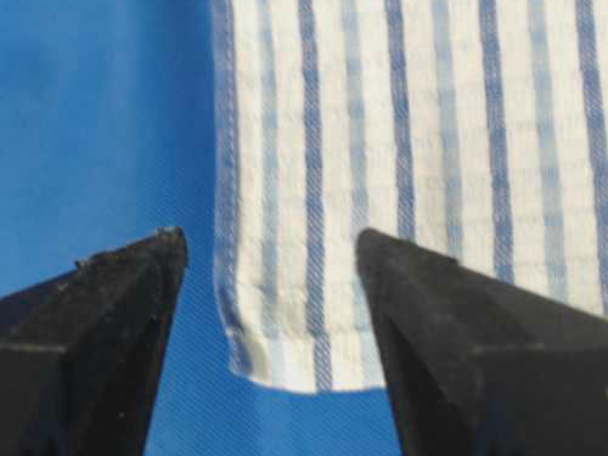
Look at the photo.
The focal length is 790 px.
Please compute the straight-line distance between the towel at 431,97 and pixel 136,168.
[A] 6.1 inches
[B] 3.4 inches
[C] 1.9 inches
[B]
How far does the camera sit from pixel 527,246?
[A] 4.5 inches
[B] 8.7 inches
[B]
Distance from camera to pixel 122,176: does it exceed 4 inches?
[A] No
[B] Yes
[B]
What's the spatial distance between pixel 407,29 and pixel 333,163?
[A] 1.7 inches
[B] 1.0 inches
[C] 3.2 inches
[A]
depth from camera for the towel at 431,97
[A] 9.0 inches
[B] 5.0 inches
[A]
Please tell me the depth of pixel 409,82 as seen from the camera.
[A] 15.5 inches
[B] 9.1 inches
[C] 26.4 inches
[B]
